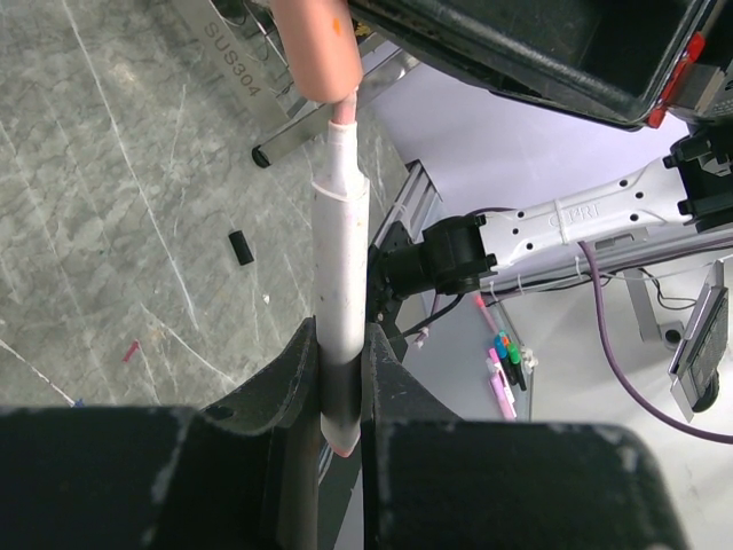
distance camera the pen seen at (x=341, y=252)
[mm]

96 millimetres

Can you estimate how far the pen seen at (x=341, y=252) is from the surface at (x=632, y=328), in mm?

1077 millimetres

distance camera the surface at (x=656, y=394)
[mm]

1069 millimetres

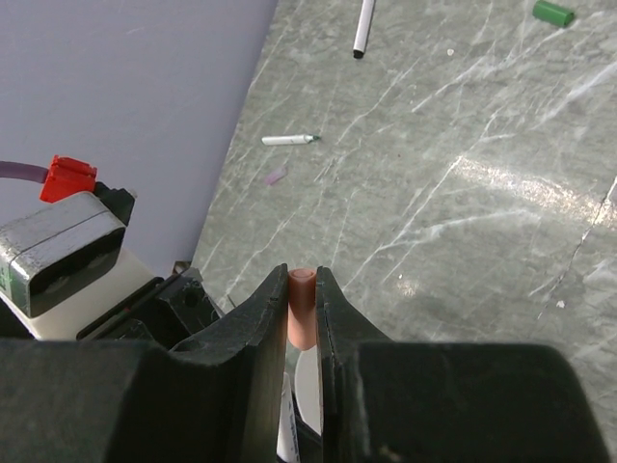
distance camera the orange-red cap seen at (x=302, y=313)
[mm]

141 millimetres

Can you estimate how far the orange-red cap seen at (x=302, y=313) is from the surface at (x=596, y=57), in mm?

318 millimetres

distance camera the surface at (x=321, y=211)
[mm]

474 millimetres

